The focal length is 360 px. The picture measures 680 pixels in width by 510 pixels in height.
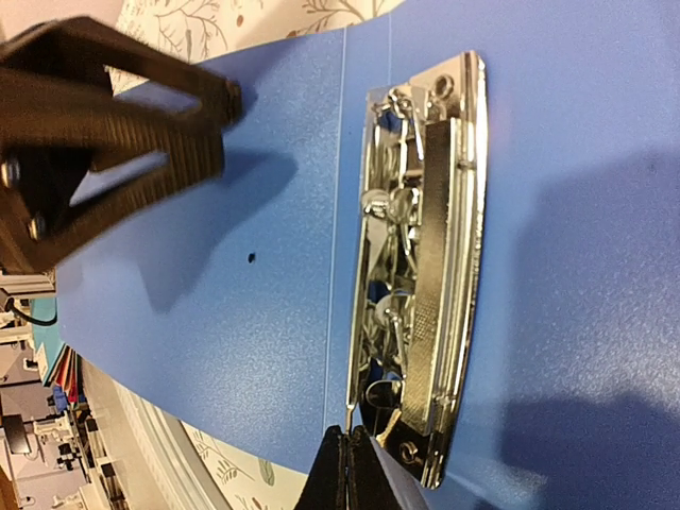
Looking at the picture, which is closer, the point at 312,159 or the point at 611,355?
the point at 611,355

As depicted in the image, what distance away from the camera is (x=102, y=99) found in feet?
0.25

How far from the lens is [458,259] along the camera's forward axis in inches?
3.01

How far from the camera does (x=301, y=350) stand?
0.378 ft

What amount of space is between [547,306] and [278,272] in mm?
82

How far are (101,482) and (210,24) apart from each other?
98.6 centimetres

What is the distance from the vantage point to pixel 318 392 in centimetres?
11.3

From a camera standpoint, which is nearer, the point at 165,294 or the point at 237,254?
the point at 237,254

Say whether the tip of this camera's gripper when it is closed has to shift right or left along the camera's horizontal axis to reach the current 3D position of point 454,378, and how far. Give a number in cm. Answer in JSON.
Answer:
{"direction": "right", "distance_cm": 2.4}

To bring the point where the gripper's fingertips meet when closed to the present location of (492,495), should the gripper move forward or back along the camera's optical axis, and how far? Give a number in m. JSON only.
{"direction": "back", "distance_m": 0.022}

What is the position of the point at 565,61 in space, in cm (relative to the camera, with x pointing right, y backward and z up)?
(4.9, -6.1, 4.2)

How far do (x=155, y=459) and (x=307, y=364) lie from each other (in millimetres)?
275

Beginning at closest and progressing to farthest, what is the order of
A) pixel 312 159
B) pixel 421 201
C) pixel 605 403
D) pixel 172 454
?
pixel 605 403, pixel 421 201, pixel 312 159, pixel 172 454

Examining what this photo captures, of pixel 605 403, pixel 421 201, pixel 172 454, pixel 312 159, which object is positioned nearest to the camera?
pixel 605 403

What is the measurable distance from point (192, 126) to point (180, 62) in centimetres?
3.7

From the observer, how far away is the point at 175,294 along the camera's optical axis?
145 millimetres

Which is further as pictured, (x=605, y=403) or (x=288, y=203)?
(x=288, y=203)

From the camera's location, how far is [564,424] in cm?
6.2

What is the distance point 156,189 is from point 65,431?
3.41m

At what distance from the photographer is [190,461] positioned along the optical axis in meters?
0.21

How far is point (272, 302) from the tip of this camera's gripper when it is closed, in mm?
51

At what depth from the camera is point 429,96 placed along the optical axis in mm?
82

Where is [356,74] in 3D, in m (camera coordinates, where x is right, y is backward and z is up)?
(0.004, -0.101, 0.054)

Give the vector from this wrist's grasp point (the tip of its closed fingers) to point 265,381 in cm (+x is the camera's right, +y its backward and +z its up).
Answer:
(-2.9, -3.0, 0.6)

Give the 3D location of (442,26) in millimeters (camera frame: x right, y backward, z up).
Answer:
(27, -81, 60)

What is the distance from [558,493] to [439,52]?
0.11 m

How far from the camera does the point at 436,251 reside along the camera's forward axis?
0.258ft
